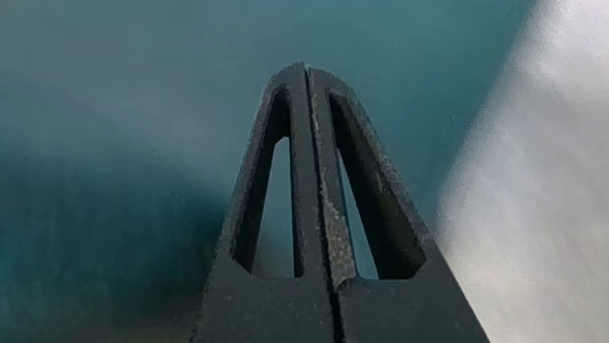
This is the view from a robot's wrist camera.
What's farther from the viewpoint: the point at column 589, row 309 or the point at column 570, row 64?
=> the point at column 570, row 64
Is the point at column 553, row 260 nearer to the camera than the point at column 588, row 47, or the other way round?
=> the point at column 553, row 260
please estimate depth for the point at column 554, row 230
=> around 0.960 m
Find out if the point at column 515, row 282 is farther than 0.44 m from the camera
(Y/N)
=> Y
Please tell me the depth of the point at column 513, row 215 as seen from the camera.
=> around 0.974 m
